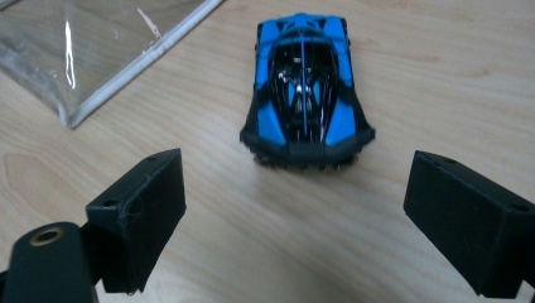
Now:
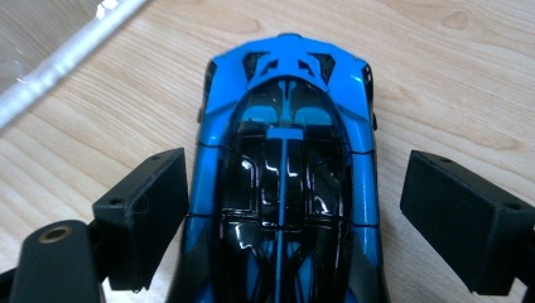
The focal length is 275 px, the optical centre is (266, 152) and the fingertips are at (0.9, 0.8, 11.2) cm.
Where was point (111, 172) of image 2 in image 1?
[202, 89]
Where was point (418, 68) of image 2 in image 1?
[378, 29]
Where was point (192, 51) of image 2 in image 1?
[242, 32]
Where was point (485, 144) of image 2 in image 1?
[418, 59]
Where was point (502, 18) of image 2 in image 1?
[427, 2]
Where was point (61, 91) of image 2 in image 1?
[166, 56]
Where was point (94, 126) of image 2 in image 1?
[188, 70]
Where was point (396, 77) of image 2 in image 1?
[365, 34]
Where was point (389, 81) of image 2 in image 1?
[361, 36]
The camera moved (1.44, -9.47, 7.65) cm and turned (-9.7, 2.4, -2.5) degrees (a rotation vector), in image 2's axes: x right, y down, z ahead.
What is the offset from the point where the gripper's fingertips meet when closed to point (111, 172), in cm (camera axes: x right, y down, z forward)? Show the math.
In image 1: (202, 89)
Lens distortion: small
With the camera's turn undone = (202, 89) rotated by (9.7, -2.4, 2.5) degrees = (190, 33)
Parallax in y = 33 - 172 = -139 px
Pixels from centre = 33 - 152 = -119 px
Depth = (focal length * move down - pixels from centre * move ahead) / parallax = (275 * (-9.47) - (-119) * 7.65) / (-139) = (-2604.25 - (-910.35)) / (-139) = -1693.9 / (-139) = 12.2 cm
Right of the camera = (x - centre x) * depth / focal length = (111 - 266) * 12.2 / 275 = -6.9 cm
Down from the camera = (y - centre y) * depth / focal length = (172 - 152) * 12.2 / 275 = 0.9 cm
Offset = (right, down, depth) - fingertips = (-6.9, 0.9, 12.2) - (0.9, 0.8, 11.2) = (-7.8, 0.1, 1.0) cm
Would closing now pinch that exact spot? no
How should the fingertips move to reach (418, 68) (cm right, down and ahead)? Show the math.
In image 1: (378, 29)
Lens distortion: small
With the camera's turn undone = (378, 29) rotated by (9.7, -2.4, 2.5) degrees = (381, -24)
Parallax in y = -24 - 68 = -92 px
Pixels from centre = -24 - 152 = -176 px
Depth = (focal length * move down - pixels from centre * move ahead) / parallax = (275 * (-9.47) - (-176) * 7.65) / (-92) = (-2604.25 - (-1346.4)) / (-92) = -1257.85 / (-92) = 13.7 cm
Right of the camera = (x - centre x) * depth / focal length = (418 - 266) * 13.7 / 275 = 7.6 cm
Down from the camera = (y - centre y) * depth / focal length = (68 - 152) * 13.7 / 275 = -4.2 cm
Offset = (right, down, depth) - fingertips = (7.6, -4.2, 13.7) - (0.9, 0.8, 11.2) = (6.7, -5.0, 2.5) cm
Would closing now pinch that exact spot? no
